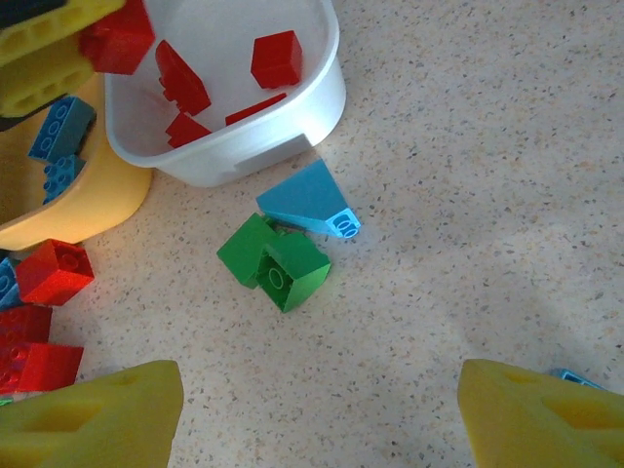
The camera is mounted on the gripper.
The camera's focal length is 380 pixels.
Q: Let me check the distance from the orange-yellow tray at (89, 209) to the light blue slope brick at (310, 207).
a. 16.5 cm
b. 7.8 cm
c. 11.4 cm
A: a
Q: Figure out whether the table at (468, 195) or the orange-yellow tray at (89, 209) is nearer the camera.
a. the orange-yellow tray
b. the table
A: b
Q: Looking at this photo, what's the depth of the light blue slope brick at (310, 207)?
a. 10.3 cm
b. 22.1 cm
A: b
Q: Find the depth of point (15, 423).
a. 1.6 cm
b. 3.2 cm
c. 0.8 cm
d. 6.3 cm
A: d
